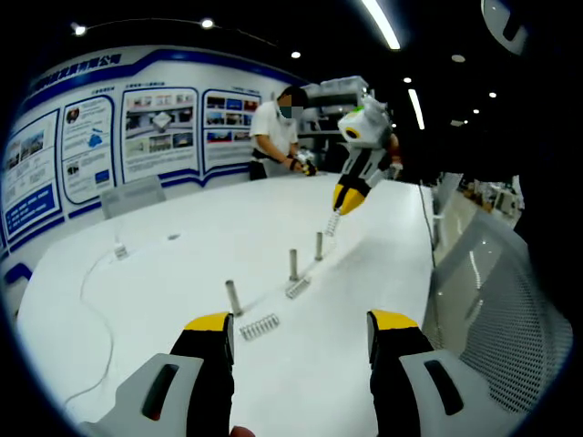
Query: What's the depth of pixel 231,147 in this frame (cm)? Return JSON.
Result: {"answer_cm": 235.3}
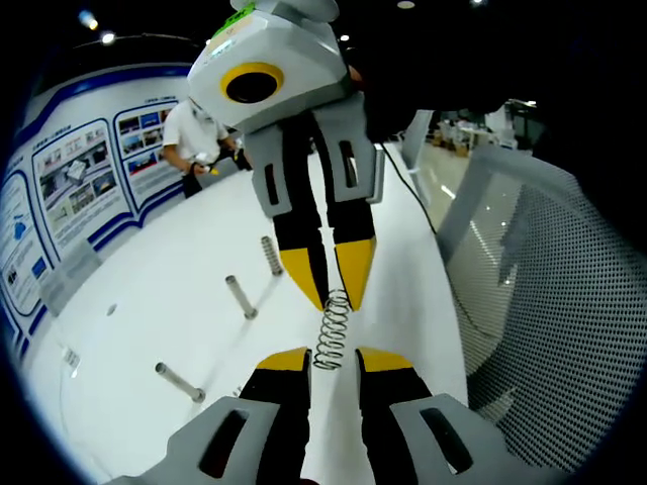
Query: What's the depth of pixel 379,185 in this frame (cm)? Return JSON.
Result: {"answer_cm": 10.8}
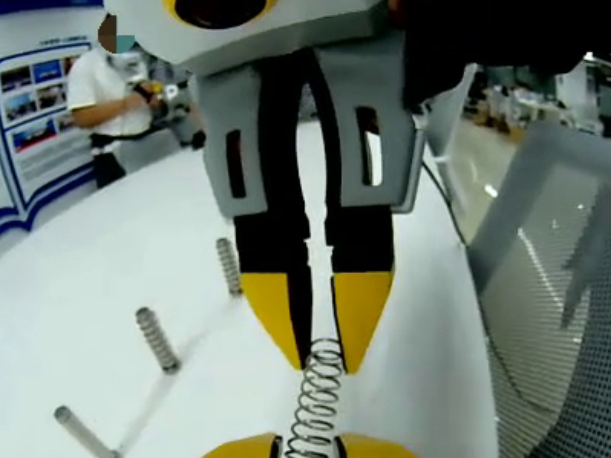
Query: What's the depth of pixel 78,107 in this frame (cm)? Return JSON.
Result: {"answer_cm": 115.9}
